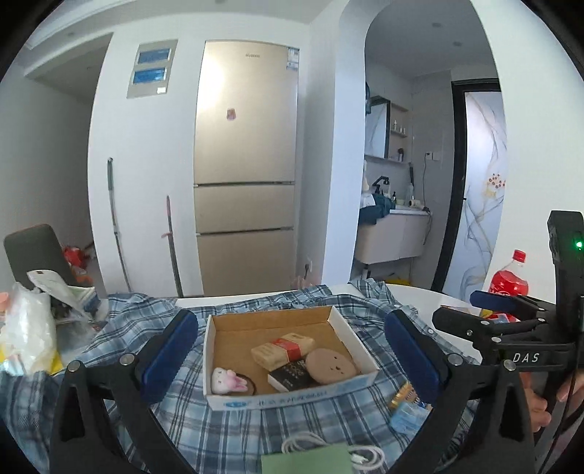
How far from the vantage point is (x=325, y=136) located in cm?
129.3

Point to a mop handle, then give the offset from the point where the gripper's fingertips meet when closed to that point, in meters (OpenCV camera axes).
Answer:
(114, 222), offset (-1.290, -0.203, 1.122)

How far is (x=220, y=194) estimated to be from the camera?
103.6cm

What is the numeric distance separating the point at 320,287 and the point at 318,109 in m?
1.297

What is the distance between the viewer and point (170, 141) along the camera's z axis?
125.0 cm

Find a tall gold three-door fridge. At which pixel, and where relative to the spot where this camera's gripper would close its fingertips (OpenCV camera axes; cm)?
(245, 164), offset (-22.6, -43.3, 90.1)

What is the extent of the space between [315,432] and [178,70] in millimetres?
1907

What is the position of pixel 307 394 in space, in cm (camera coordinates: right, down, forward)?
(2.0, 19.1, 24.2)

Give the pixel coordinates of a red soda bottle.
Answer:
(509, 281)

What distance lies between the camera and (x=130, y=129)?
43.44 inches

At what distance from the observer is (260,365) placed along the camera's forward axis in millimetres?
316

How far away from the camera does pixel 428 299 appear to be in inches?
20.50

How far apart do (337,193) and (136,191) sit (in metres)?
1.377

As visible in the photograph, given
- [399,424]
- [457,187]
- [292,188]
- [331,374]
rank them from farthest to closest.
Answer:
[457,187] → [292,188] → [331,374] → [399,424]

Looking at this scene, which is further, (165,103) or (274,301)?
(165,103)

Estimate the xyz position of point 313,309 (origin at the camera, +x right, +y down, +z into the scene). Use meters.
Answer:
(0.042, 0.121, 0.419)

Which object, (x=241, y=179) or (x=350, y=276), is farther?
(x=350, y=276)

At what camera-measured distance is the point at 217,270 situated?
45.19 inches

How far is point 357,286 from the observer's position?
582 mm

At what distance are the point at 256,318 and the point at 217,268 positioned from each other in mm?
819

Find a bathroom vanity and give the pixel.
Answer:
(396, 233)

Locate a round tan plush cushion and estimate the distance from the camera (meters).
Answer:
[330,365], 0.291 meters
